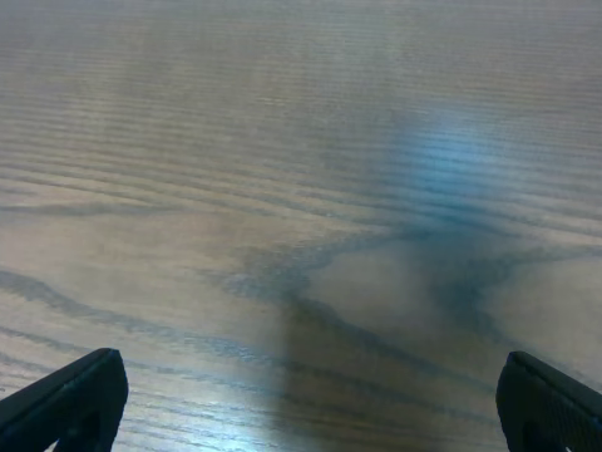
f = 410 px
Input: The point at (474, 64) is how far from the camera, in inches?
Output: Around 10.0 in
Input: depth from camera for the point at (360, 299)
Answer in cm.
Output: Around 20.4 cm
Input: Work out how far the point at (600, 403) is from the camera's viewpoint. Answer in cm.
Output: Around 6.6 cm
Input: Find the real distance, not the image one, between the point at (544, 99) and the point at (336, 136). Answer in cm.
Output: Around 12.7 cm
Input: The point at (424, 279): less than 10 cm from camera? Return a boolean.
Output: False
